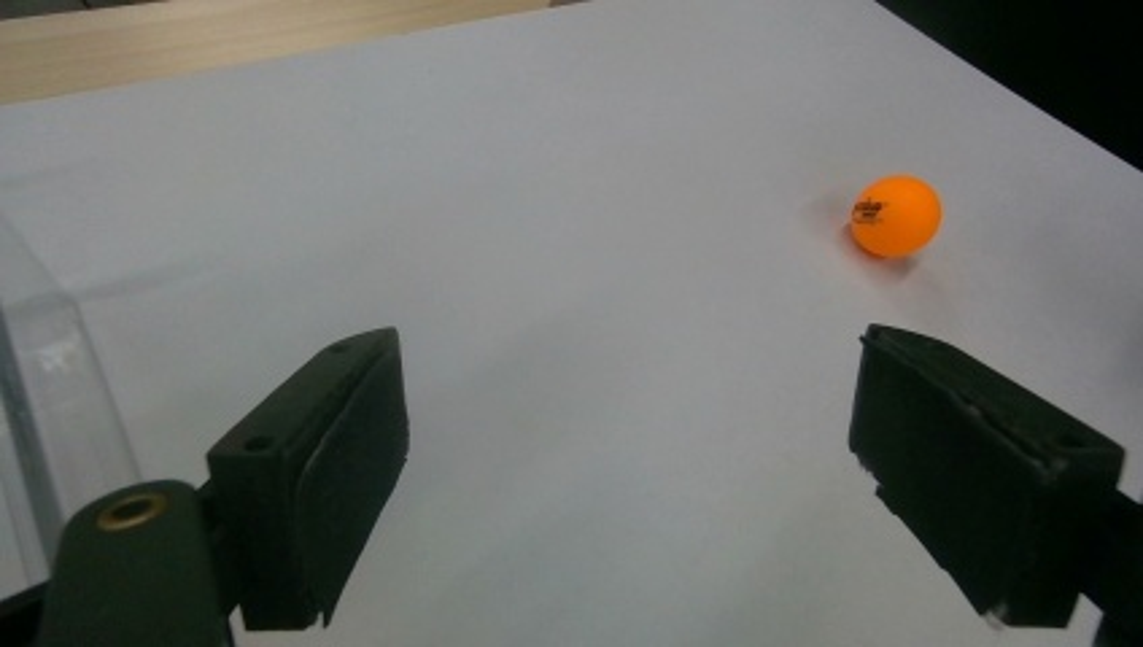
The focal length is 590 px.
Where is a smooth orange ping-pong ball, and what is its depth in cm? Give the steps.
Position in the image: (893, 219)
Endpoints: (894, 176), (894, 254)
Apparent span = 254 − 176 = 78 px
True span ≈ 3.7 cm
Distance from the camera = focal length × true span / apparent span = 590 × 3.7 / 78 = 28.0 cm
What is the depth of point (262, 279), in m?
0.21
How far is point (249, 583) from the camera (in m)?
0.06
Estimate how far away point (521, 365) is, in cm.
21.8
